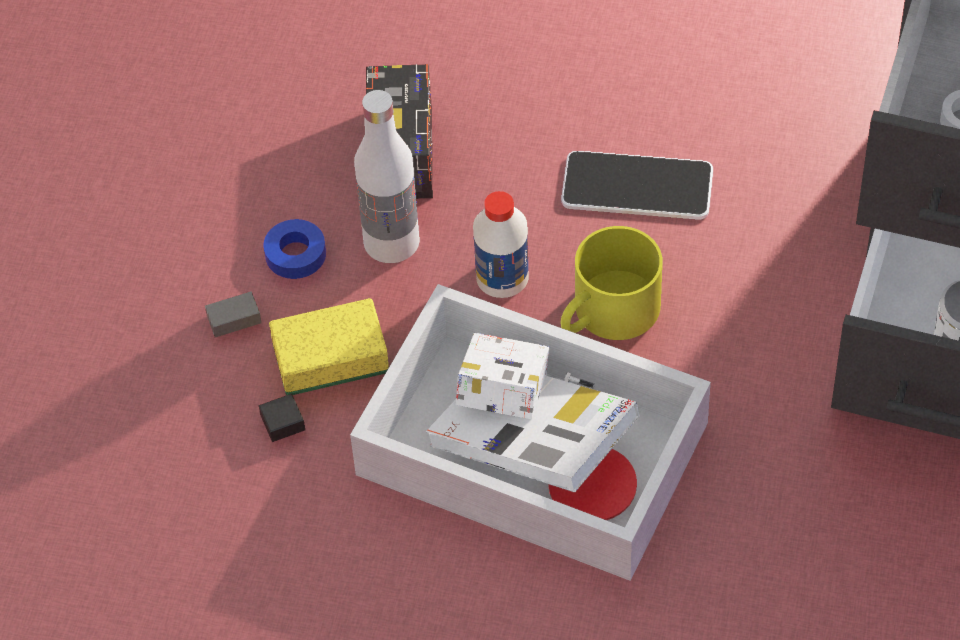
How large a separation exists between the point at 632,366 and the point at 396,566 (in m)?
0.31

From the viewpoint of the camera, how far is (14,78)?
2.91 m

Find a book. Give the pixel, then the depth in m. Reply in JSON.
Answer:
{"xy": [542, 440], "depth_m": 2.528}

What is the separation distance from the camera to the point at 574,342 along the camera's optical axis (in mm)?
2586

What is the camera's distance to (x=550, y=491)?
256.0cm

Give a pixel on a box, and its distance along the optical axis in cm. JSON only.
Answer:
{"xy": [502, 375], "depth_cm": 254.6}

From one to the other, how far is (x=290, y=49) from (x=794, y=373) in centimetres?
70.6

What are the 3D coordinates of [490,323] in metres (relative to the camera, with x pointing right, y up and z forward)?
(0.011, -0.004, 2.624)

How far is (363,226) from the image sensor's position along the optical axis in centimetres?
271.8

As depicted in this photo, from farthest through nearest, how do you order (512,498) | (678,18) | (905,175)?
(678,18)
(512,498)
(905,175)

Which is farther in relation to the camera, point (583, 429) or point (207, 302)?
point (207, 302)

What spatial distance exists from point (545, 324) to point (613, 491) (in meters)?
0.18

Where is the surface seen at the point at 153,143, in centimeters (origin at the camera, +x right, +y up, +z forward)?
(-36.1, 19.5, 285.0)

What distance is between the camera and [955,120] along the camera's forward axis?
2.39 m

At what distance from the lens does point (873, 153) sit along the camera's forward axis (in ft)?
7.41

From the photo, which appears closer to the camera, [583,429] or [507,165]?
[583,429]

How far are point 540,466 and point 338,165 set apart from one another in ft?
1.64

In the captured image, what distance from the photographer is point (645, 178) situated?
109.78 inches

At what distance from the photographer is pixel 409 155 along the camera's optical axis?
2642 millimetres
